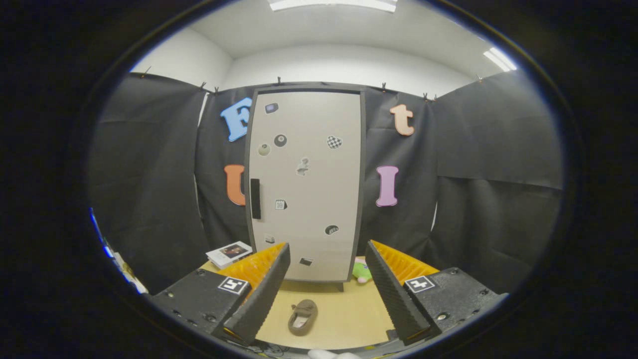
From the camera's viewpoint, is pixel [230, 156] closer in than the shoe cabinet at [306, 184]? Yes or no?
No
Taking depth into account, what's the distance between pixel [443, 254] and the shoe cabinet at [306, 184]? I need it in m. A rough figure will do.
Just about 1.19 m.
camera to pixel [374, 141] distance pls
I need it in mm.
Maybe 1166 mm.
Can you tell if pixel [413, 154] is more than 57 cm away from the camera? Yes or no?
Yes
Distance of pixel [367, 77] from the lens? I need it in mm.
About 1133 mm from the camera.
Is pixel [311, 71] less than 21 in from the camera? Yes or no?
No
